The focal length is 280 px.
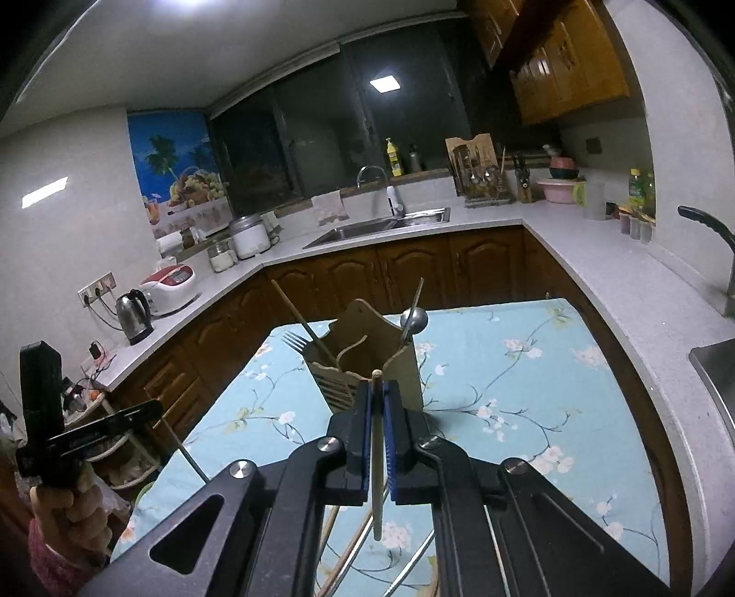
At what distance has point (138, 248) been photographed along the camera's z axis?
4.036 feet

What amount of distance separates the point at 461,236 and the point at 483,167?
1.661 feet

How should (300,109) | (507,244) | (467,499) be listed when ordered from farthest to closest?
(300,109), (507,244), (467,499)

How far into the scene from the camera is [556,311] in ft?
1.714

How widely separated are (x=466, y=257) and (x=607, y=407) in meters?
1.052

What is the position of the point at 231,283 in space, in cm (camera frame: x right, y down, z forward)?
(-74.6, -16.9, 135.1)

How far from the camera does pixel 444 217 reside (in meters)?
1.367

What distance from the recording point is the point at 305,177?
6.427 ft

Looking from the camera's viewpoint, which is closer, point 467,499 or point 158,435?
point 467,499

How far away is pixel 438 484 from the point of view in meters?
0.065

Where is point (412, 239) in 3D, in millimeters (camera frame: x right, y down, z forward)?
(180, -357, 1286)

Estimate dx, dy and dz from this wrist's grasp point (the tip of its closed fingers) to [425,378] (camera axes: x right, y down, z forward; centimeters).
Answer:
(8.7, 7.2, 34.6)

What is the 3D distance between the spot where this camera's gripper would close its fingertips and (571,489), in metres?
0.295

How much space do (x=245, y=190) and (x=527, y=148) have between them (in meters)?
2.228

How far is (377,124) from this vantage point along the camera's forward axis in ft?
5.354

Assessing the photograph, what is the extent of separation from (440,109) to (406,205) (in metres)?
0.729

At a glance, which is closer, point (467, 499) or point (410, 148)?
point (467, 499)

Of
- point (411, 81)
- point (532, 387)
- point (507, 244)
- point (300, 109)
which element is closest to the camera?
point (532, 387)

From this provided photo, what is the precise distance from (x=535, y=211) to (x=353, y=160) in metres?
1.292

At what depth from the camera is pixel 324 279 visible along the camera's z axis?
151.8 centimetres

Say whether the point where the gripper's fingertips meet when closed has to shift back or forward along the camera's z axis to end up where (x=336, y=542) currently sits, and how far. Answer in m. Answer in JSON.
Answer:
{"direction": "forward", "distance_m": 0.121}

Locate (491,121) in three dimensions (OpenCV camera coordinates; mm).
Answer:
(761, -1251, 1393)

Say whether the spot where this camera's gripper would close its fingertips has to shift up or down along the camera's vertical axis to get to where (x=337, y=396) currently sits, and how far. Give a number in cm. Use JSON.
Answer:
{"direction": "down", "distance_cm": 8.3}

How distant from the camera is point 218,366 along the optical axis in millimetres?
1218

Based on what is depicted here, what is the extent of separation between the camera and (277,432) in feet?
1.431

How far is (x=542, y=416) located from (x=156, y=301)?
1.535 m
